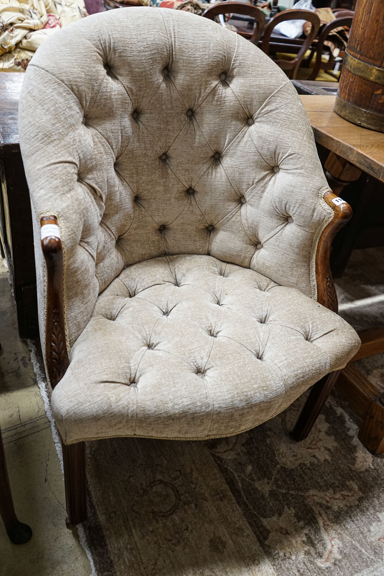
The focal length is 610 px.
- Give me the depth of the upholstered seat cushion.
[1] 195 centimetres
[2] 114 centimetres
- 2
- how wide would u say the beige upholstered backrest is
[1] 33 centimetres
[2] 68 centimetres
- 2
- Okay, and how long is the upholstered seat cushion?
[1] 28 centimetres
[2] 56 centimetres
- 2
- Give the depth of the beige upholstered backrest relative to the camera.
[1] 130 centimetres
[2] 67 centimetres
[3] 35 centimetres
- 1
